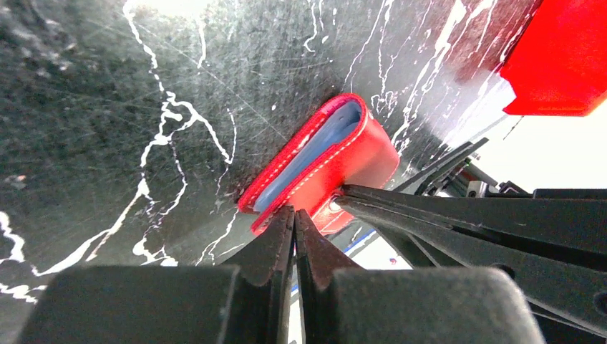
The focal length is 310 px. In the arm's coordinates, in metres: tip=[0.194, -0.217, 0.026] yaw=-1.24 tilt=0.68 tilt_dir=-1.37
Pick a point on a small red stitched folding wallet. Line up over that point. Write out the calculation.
Small red stitched folding wallet: at (340, 152)
Where the gripper would land: (273, 190)
Offset right in the picture ≈ 0.025 m
Offset up in the picture ≈ 0.029 m
Picture right, in the arm's axes = (cos(yaw), sin(yaw)) = (cos(-1.24), sin(-1.24)) = (0.325, -0.946)
Picture up, in the arm's axes = (-sin(yaw), cos(yaw)) = (0.946, 0.325)
Move = offset right × picture right + offset up × picture up = 0.025 × (0.325, -0.946) + 0.029 × (0.946, 0.325) = (0.036, -0.014) m
Target = tip + move = (0.194, -0.217) + (0.036, -0.014) = (0.230, -0.231) m
Length of the move = √(0.036² + (-0.014)²) = 0.039 m
Lined up to begin with (within 0.02 m)? 0.039 ≥ 0.02, so no
